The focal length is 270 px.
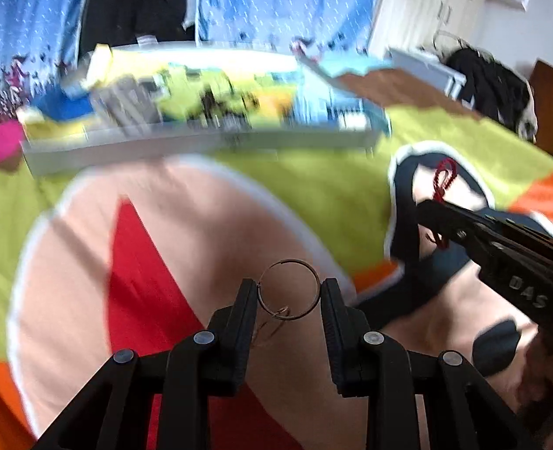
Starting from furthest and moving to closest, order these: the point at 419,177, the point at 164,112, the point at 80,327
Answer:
1. the point at 419,177
2. the point at 164,112
3. the point at 80,327

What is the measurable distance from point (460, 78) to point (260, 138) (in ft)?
2.85

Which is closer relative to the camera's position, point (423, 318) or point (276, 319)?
point (276, 319)

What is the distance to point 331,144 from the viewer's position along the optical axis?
0.25 meters

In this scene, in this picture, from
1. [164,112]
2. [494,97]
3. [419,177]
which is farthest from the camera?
[494,97]

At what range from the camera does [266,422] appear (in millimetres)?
152

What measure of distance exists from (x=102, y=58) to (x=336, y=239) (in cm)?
38.7

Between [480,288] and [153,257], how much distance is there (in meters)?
0.32

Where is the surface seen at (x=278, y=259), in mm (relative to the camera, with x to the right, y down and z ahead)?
(1, 26, 196)

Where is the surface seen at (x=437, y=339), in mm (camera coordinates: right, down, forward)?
(149, 109, 202)

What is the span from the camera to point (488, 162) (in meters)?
0.34

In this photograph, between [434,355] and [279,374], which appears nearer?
[279,374]

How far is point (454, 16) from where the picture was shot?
0.80 m

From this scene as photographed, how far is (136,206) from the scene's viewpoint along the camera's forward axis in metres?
0.18

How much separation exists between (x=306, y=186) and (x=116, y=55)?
33.7 centimetres

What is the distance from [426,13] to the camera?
30.87 inches

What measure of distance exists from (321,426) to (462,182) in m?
0.34

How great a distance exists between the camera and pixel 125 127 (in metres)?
0.16

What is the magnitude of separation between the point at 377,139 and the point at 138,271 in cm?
25.8

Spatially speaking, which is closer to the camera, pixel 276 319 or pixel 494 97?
pixel 276 319

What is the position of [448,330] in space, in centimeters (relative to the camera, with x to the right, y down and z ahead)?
(16.6, 10.4, 20.8)

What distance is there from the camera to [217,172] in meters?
0.20

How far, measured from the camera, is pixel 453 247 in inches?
9.96
